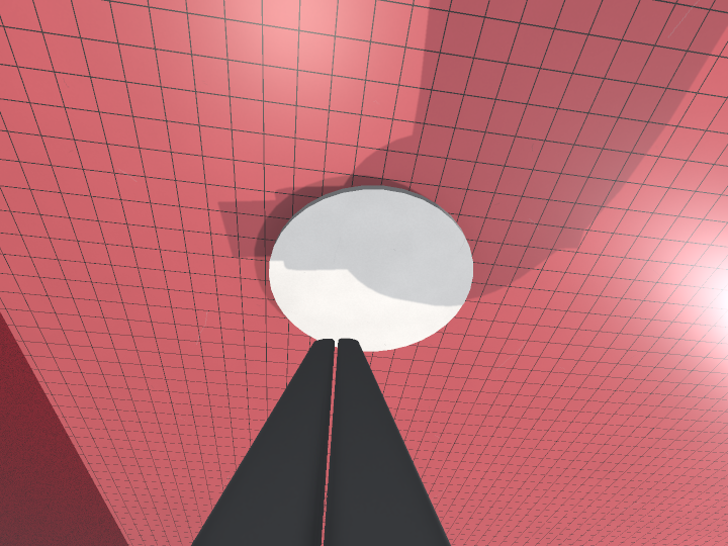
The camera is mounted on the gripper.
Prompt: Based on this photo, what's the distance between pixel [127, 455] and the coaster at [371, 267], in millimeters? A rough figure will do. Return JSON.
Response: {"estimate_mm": 245}

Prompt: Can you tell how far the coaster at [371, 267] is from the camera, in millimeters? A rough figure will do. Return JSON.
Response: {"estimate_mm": 186}

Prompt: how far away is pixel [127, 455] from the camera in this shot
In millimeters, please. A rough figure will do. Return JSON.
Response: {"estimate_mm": 292}

